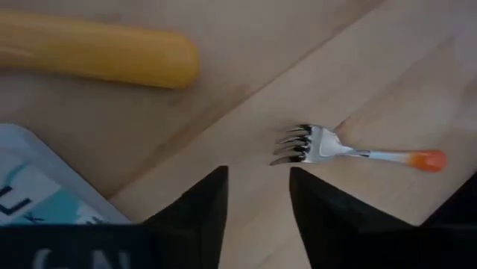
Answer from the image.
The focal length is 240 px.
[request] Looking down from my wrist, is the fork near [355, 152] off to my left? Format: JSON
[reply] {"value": false}
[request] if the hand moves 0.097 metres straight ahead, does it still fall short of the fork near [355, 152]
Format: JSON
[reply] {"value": false}
